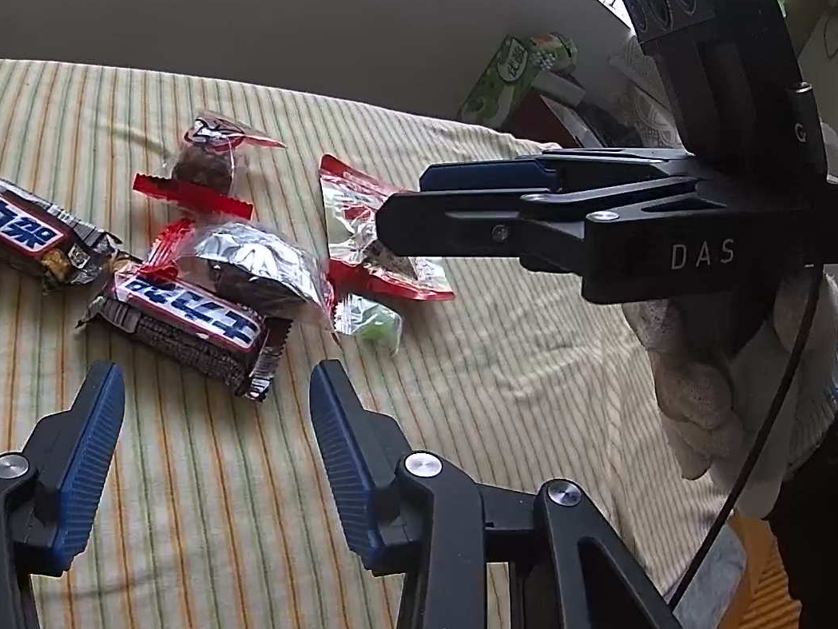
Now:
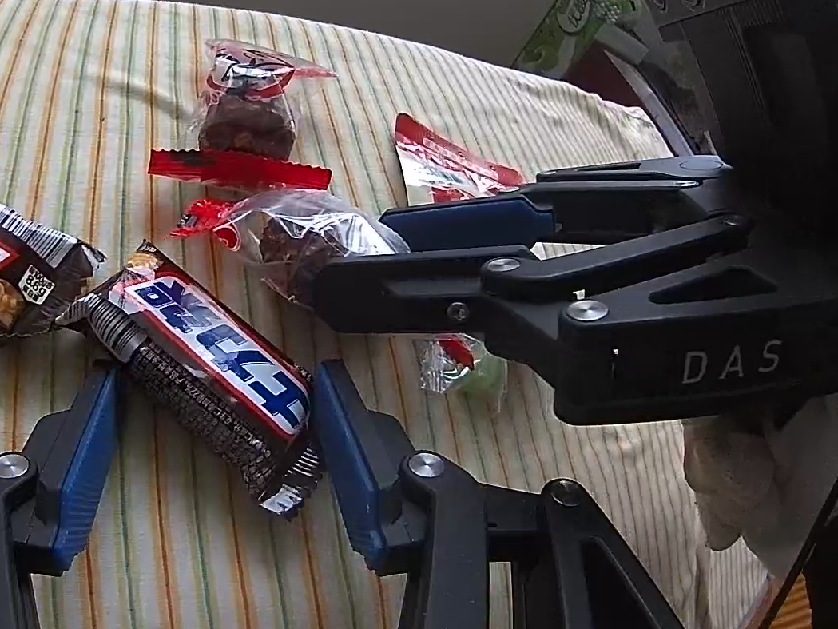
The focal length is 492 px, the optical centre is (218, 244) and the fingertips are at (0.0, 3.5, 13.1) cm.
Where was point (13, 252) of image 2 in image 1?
[65, 233]
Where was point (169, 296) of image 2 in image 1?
[151, 285]
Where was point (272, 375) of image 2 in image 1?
[225, 313]
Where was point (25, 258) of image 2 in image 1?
[72, 238]
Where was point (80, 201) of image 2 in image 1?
[100, 209]
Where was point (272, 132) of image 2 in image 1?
[220, 174]
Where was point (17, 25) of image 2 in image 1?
[44, 85]
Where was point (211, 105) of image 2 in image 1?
[182, 152]
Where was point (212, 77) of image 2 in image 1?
[187, 133]
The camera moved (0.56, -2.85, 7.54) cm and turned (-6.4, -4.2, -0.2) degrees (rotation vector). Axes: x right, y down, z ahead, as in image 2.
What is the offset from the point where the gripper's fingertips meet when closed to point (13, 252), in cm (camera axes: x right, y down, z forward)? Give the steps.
Same point in image 1: (65, 233)
Lens distortion: small
With the camera's turn undone = (65, 233) rotated by (6.4, 4.2, 0.2) degrees = (103, 178)
Shift in x = 103 - 13 = 90 px
Pixels from centre = 103 - 218 = -115 px
Depth = (focal length * move right - pixels from centre * move ahead) / shift = (492 * 0.56 - (-115) * 7.54) / 90 = (275.52 - (-867.1)) / 90 = 1142.62 / 90 = 12.7 cm
Right of the camera ≈ -5.6 cm
Down from the camera ≈ 0.2 cm
From the fingertips = (right, down, depth) - fingertips = (-5.6, 0.2, 12.7) - (0.0, 3.5, 13.1) = (-5.6, -3.3, -0.4) cm
If I closed now, would that point be between the fingertips? no
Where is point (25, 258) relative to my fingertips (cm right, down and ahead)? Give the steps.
Same point in image 1: (72, 238)
Lens distortion: small
With the camera's turn undone = (72, 238) rotated by (6.4, 4.2, 0.2) degrees = (110, 183)
Shift in x = 110 - 25 = 85 px
Pixels from centre = 110 - 218 = -108 px
Depth = (focal length * move right - pixels from centre * move ahead) / shift = (492 * 0.56 - (-108) * 7.54) / 85 = (275.52 - (-814.32)) / 85 = 1089.84 / 85 = 12.8 cm
Right of the camera ≈ -5.3 cm
Down from the camera ≈ 0.4 cm
From the fingertips = (right, down, depth) - fingertips = (-5.3, 0.4, 12.8) - (0.0, 3.5, 13.1) = (-5.3, -3.1, -0.3) cm
If I closed now, would that point be between the fingertips? no
